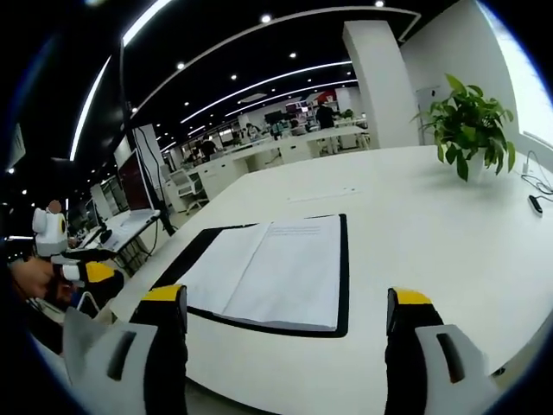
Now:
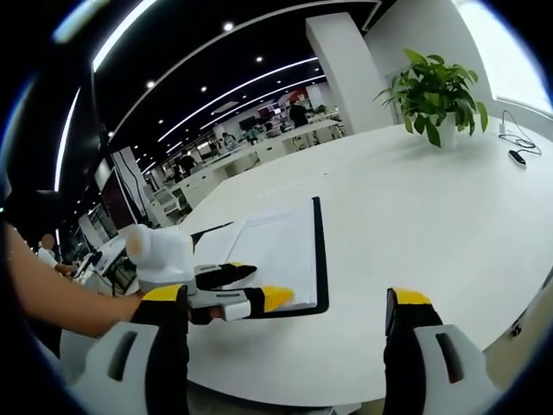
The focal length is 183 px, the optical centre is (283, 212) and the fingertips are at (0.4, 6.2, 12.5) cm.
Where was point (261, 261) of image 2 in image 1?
[283, 275]
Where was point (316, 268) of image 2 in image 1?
[339, 290]
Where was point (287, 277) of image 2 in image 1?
[309, 296]
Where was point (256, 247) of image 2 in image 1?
[279, 258]
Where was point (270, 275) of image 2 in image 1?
[291, 291]
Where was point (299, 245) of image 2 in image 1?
[324, 265]
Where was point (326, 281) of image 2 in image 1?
[347, 304]
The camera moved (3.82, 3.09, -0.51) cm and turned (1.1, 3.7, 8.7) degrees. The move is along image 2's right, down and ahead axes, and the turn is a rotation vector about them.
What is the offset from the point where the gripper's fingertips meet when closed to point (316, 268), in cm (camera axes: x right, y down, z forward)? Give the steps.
Match in image 1: (339, 290)
Lens distortion: too large to triangulate
Depth by eye ≈ 26.5 cm
Right of the camera ≈ 5.1 cm
Down from the camera ≈ 8.5 cm
From the fingertips = (right, down, depth) - fingertips = (5.1, 8.5, 26.5) - (0.4, 6.2, 12.5) = (4.7, 2.3, 14.0) cm
Between the fingers? no
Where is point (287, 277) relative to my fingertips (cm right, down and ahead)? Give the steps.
Match in image 1: (309, 296)
Lens distortion: too large to triangulate
Depth by eye ≈ 25.7 cm
Right of the camera ≈ 0.6 cm
Down from the camera ≈ 9.5 cm
From the fingertips = (right, down, depth) - fingertips = (0.6, 9.5, 25.7) - (0.4, 6.2, 12.5) = (0.2, 3.3, 13.2) cm
Between the fingers? no
